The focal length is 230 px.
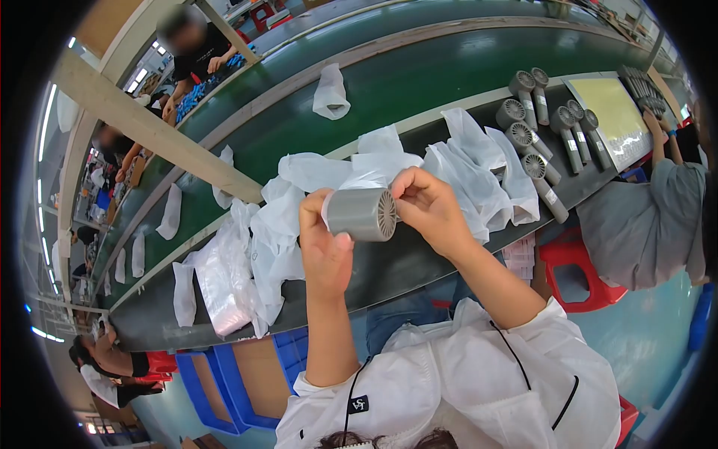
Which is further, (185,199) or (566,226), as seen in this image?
(566,226)

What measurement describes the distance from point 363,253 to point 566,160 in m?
0.537

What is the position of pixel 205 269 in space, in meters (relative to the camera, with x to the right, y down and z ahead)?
(-0.412, 0.117, 0.462)

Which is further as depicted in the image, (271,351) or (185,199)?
(271,351)

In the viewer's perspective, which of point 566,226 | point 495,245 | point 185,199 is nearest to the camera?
point 495,245

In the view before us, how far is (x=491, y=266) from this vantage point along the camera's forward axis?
0.264 metres

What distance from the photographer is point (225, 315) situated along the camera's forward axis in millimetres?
428

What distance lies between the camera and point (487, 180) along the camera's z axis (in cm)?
34.9

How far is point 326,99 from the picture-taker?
483mm

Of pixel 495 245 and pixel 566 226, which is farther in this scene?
pixel 566 226

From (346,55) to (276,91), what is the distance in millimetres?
249

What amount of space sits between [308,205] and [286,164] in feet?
0.897

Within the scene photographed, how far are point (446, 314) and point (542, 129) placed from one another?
0.490m

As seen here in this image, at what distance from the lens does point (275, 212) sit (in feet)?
1.465

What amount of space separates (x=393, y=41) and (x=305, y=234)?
2.231 feet

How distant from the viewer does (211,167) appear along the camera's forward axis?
0.333 m

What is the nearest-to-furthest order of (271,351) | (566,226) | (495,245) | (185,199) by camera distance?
1. (495,245)
2. (185,199)
3. (566,226)
4. (271,351)

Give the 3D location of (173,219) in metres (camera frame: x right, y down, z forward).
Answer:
(-0.660, -0.011, 0.562)

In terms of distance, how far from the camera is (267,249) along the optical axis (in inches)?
18.33

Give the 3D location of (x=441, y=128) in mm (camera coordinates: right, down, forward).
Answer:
(153, -201, 447)

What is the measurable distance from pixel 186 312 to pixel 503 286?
74.9 cm

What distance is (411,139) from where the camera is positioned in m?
0.439

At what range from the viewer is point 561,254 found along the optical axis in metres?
0.775
